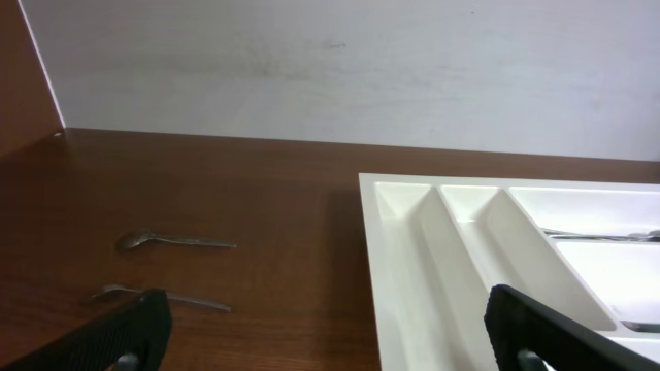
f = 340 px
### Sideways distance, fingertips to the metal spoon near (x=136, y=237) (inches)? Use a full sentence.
The left-right offset of the metal spoon near (x=136, y=237) with respect to the end effector is 8.6 inches to the left.

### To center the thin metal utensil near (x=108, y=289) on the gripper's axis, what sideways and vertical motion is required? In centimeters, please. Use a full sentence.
Move the gripper 20.7 centimeters to the left and 15.0 centimeters down.

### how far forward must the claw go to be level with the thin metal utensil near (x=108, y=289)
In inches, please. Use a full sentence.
For the fingertips to be even with the thin metal utensil near (x=108, y=289), the arm must advance 6.5 inches.

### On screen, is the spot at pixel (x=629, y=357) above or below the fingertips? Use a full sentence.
The spot at pixel (x=629, y=357) appears below the fingertips in the picture.

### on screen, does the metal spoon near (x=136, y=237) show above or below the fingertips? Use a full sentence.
In the picture, the metal spoon near (x=136, y=237) is above the fingertips.

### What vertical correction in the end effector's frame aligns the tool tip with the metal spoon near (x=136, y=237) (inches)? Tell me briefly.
It's 5.6 inches down.

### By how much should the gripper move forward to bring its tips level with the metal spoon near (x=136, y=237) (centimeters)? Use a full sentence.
Depth-wise, along the approach, the metal spoon near (x=136, y=237) lies in front of the fingers by 23.8 centimeters.

